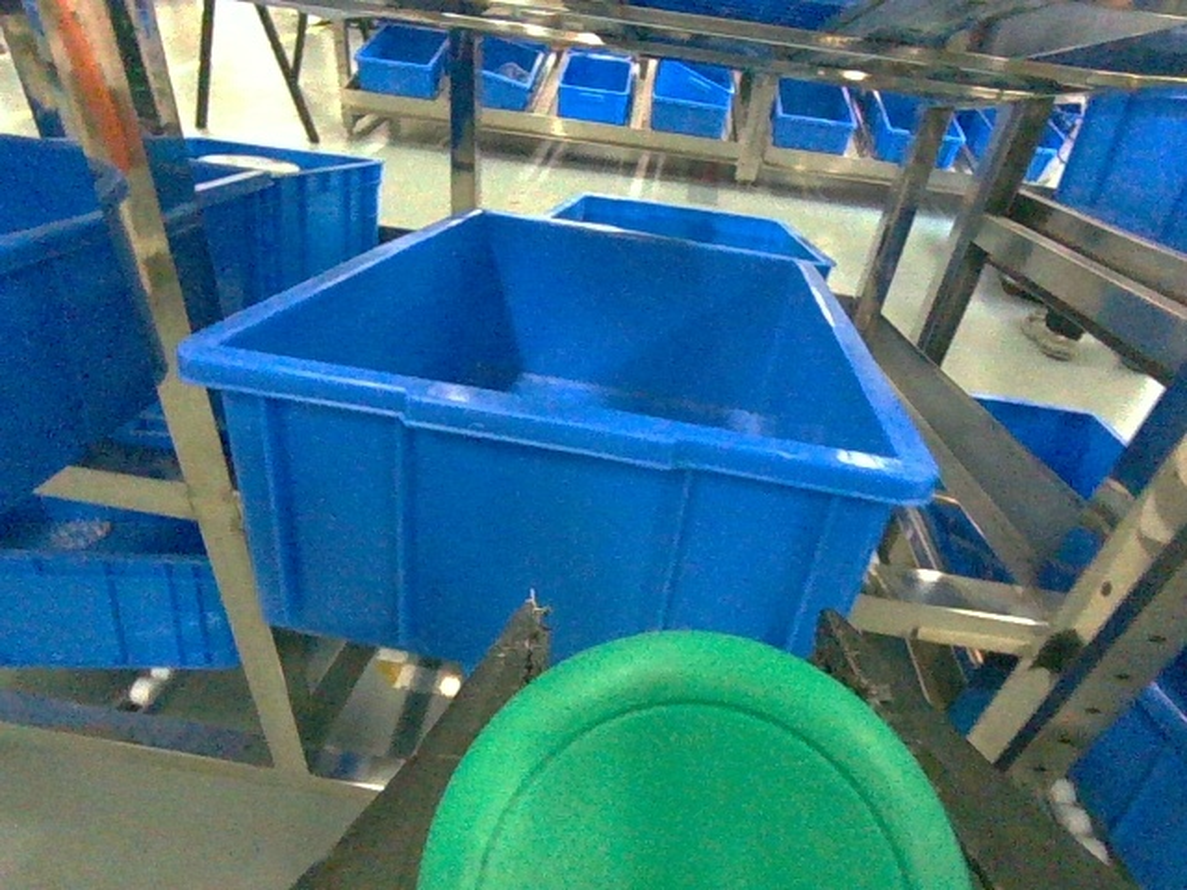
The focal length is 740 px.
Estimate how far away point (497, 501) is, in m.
0.357
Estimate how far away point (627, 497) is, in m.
0.344
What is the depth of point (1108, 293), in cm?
74.8
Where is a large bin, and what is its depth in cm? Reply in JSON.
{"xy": [80, 351], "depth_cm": 53.2}
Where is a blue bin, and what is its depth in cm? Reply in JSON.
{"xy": [505, 408], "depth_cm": 32.7}
